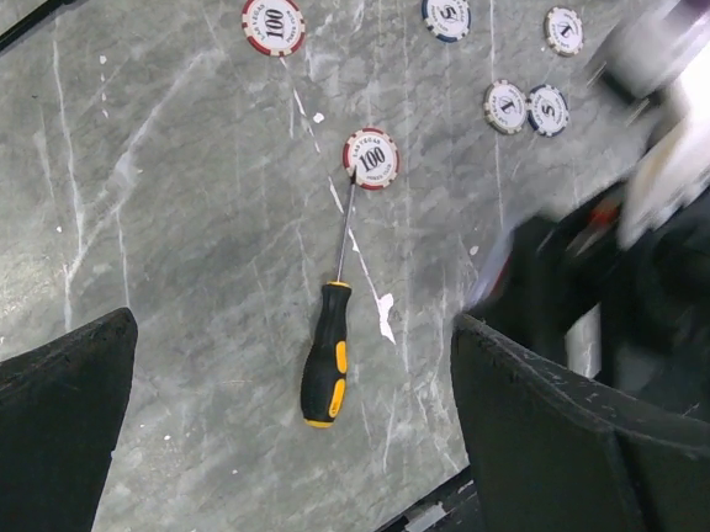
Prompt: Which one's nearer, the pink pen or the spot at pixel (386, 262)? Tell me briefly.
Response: No pink pen in view, so I can't say.

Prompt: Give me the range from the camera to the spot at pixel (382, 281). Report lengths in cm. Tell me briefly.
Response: Depth: 34.9 centimetres.

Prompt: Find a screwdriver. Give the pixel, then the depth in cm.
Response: (327, 367), 30.5 centimetres

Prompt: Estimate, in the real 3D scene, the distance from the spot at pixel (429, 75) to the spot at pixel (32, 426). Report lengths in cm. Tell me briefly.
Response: Straight line: 34.2 centimetres.

